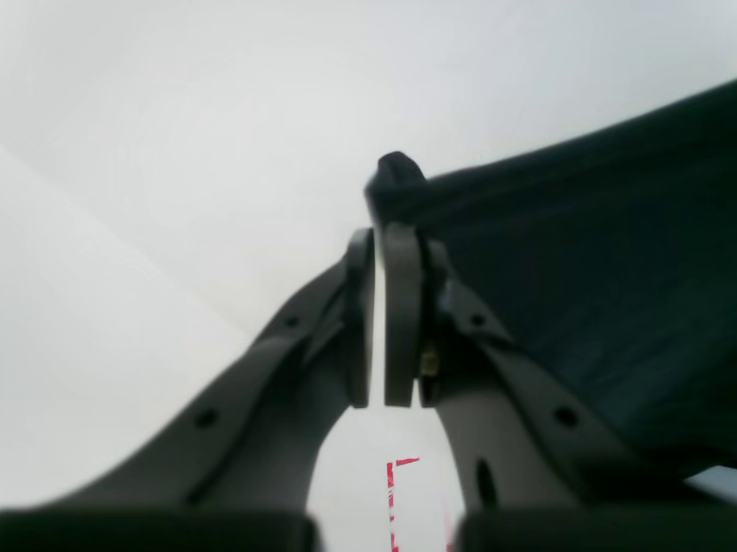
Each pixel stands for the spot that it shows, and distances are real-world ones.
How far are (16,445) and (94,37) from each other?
520 millimetres

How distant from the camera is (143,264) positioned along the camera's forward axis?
0.734 m

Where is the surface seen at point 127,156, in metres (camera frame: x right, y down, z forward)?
(-0.350, -0.175, 0.629)

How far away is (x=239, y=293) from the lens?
0.788 m

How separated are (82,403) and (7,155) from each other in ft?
1.214

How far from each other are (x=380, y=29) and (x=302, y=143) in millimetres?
180

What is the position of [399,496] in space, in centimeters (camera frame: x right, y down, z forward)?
(4.5, 31.3, 58.5)

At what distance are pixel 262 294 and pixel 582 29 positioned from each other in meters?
0.638

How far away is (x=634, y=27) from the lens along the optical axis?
0.491m

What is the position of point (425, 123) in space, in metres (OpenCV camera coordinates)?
(0.079, -0.210, 0.569)

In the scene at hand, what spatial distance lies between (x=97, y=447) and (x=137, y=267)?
0.282 m

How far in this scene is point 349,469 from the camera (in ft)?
2.148

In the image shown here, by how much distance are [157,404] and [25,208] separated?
13.55 inches

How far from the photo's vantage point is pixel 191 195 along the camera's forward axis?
2.179ft

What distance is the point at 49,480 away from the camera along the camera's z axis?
54.5cm

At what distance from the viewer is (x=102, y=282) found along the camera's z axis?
672mm

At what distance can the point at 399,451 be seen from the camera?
62.5 centimetres

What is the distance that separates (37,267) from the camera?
60.6cm

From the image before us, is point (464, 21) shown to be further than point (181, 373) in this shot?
No
